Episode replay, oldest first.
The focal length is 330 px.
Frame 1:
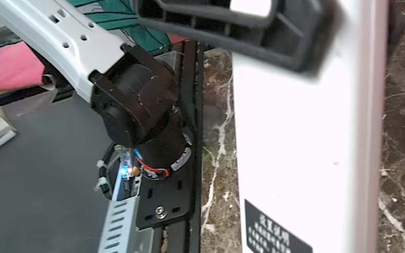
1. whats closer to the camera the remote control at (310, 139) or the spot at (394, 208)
the remote control at (310, 139)
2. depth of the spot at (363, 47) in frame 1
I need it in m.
0.063 m
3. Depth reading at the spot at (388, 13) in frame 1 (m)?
0.066 m
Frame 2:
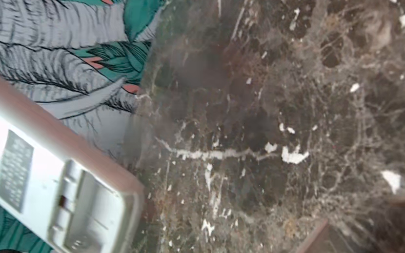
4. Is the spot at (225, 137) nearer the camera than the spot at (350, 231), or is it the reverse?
the spot at (350, 231)
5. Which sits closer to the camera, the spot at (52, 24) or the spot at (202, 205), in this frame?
the spot at (202, 205)
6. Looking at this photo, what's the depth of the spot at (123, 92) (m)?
0.729 m
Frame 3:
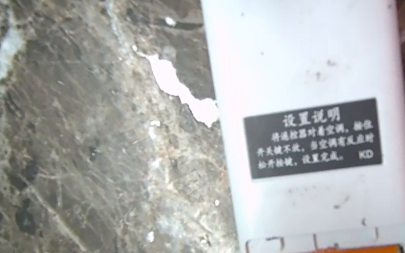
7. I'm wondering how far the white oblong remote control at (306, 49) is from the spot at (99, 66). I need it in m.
0.075 m
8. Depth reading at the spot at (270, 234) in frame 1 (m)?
0.098 m
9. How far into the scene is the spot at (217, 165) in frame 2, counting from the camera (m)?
0.234 m
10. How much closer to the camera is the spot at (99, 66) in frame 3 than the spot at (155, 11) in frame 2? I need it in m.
0.586 m
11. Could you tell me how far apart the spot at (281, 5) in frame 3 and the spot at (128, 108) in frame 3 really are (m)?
0.064 m
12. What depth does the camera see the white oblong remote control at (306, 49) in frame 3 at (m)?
0.086 m
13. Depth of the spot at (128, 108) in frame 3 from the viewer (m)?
0.125 m
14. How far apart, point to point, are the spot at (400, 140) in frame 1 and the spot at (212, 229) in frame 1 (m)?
0.243 m
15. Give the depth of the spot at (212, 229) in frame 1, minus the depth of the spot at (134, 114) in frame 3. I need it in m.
0.256 m
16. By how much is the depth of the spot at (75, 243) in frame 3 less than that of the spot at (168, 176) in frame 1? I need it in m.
0.313 m
